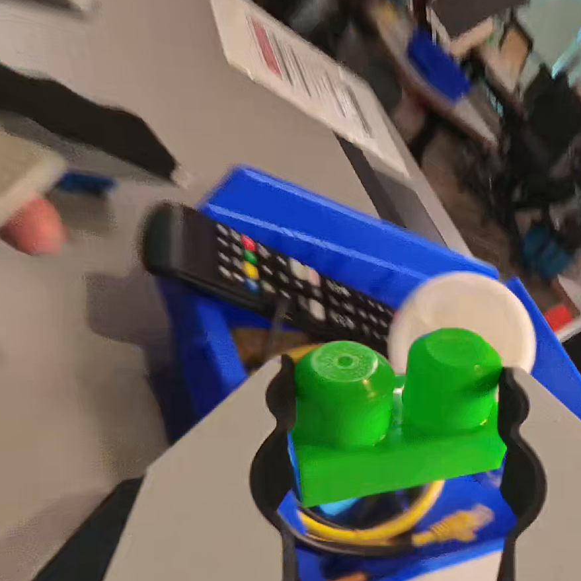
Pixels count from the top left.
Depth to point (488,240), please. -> Around 404.0 cm.
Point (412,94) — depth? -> About 268.7 cm from the camera.
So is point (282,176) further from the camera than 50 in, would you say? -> No
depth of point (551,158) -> It's roughly 376.6 cm from the lens.
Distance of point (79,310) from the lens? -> 30.9 cm or so.
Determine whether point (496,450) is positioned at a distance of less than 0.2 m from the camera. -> Yes
